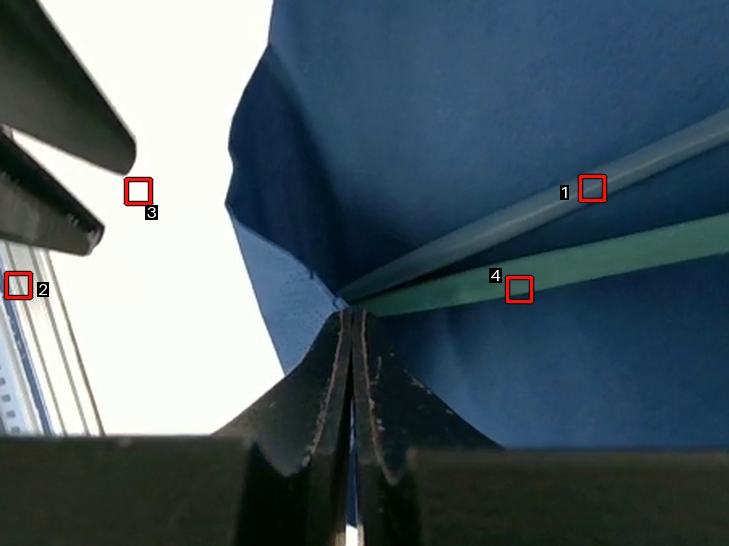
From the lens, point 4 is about 165 mm away.
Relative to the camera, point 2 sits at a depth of 367 mm.
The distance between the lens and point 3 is 270 mm.
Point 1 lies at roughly 146 mm from the camera.
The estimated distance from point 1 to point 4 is 33 mm.
